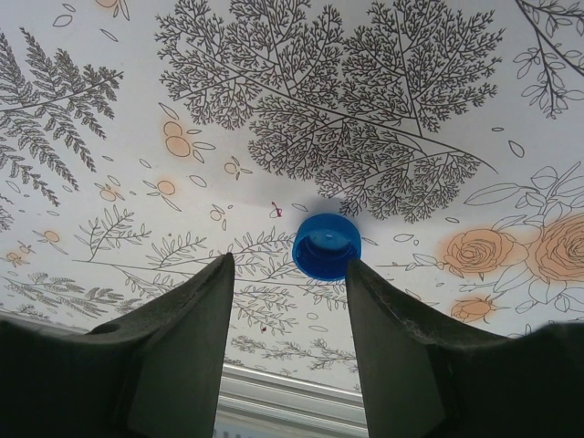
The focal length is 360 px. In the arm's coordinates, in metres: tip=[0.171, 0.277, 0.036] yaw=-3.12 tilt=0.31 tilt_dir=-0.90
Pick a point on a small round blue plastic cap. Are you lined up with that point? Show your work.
Small round blue plastic cap: pixel (327, 242)
Where the gripper would land: (297, 236)
Offset right in the picture: about 0.013 m
Offset up in the picture: about -0.004 m
Picture right, in the arm's axes = (cos(yaw), sin(yaw)) = (cos(-3.12), sin(-3.12)) = (-1.000, -0.022)
Picture up, in the arm's axes = (-sin(yaw), cos(yaw)) = (0.022, -1.000)
Move = offset right * picture right + offset up * picture up = 0.013 * (-1.000, -0.022) + (-0.004) * (0.022, -1.000) = (-0.013, 0.004) m
Goal = tip + move = (0.171, 0.277) + (-0.013, 0.004) = (0.158, 0.281) m
Length of the move = sqrt((-0.013)^2 + 0.004^2) = 0.014 m
Lined up (within 0.02 m)? 0.014 < 0.02, so yes
